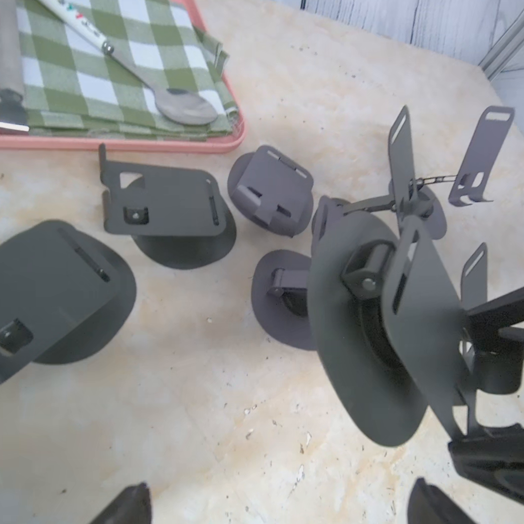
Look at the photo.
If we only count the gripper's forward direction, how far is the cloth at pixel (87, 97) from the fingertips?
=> Approx. 8.6 in.
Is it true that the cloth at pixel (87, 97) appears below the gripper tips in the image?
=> No.
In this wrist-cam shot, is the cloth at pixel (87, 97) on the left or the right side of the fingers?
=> Left, judging by the image.
